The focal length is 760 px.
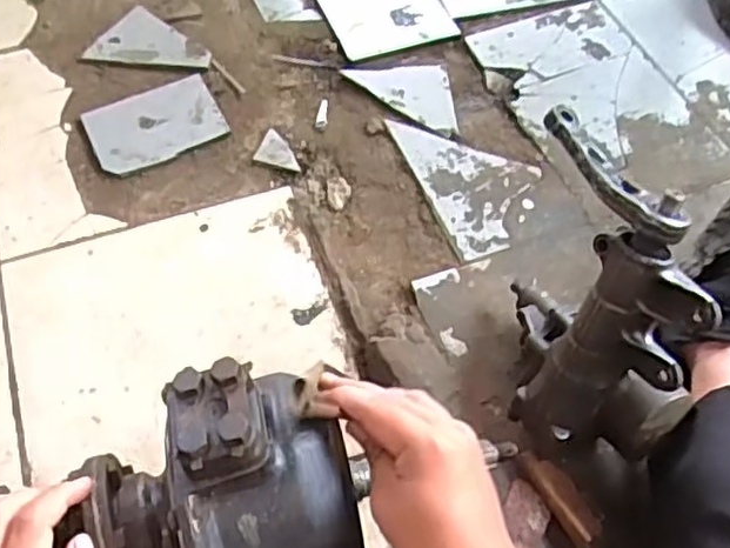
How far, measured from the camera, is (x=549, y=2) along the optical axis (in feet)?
4.033

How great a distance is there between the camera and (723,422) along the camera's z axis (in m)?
0.737

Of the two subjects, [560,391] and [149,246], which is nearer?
[560,391]

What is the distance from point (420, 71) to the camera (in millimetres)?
1149

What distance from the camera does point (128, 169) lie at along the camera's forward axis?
1.055 metres

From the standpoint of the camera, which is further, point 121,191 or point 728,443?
point 121,191

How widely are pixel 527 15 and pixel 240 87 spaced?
46.8cm

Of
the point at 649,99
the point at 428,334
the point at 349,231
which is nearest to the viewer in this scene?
the point at 428,334

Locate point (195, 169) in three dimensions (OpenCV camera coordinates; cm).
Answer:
(-23.7, -14.6, 106.1)

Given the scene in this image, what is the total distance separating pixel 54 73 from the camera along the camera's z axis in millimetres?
1142

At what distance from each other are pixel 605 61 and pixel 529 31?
0.415 ft

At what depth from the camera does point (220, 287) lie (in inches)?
38.22

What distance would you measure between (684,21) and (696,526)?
0.852 meters

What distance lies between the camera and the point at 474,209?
102.1 centimetres

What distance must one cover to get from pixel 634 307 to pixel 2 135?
0.887 metres

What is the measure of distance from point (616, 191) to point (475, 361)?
29.5 cm

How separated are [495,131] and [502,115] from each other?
33mm

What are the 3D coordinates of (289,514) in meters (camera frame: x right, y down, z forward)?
(-0.046, 0.146, 0.463)

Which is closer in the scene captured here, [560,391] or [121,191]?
[560,391]

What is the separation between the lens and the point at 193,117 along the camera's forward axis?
109.1cm

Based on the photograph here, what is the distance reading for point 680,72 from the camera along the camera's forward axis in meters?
1.155

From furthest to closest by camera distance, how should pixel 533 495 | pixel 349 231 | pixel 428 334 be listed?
pixel 349 231
pixel 428 334
pixel 533 495

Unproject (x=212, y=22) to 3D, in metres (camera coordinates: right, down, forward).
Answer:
(-0.243, -0.400, 1.208)
